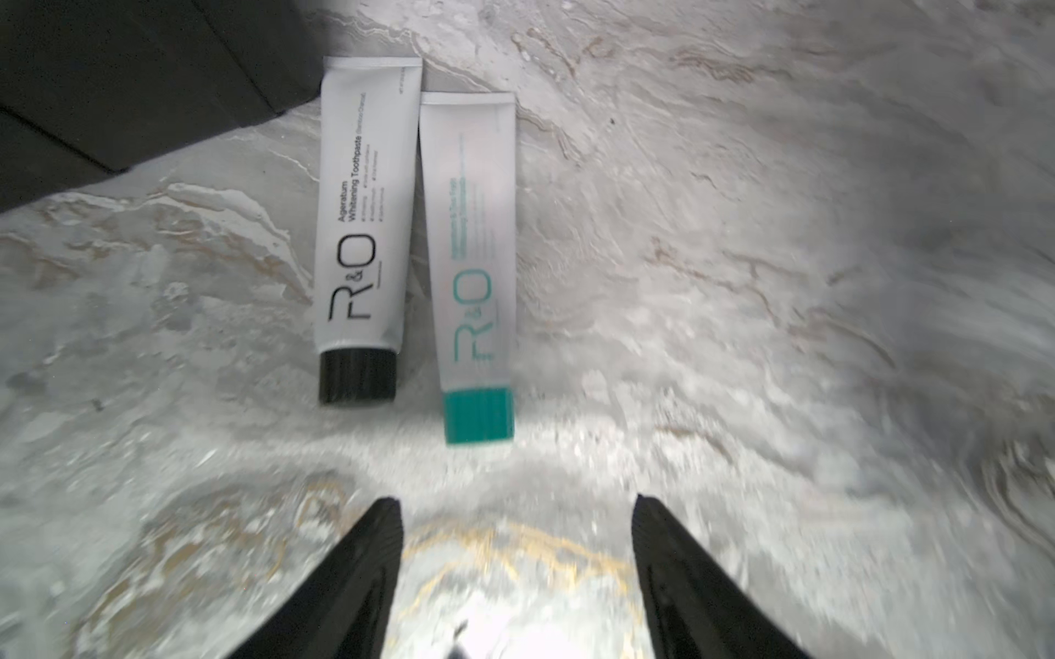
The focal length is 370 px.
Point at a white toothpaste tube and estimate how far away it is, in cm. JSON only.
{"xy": [467, 122], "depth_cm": 18.5}
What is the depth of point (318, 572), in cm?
7.3
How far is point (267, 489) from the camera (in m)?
0.151
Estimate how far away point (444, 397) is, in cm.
14.0
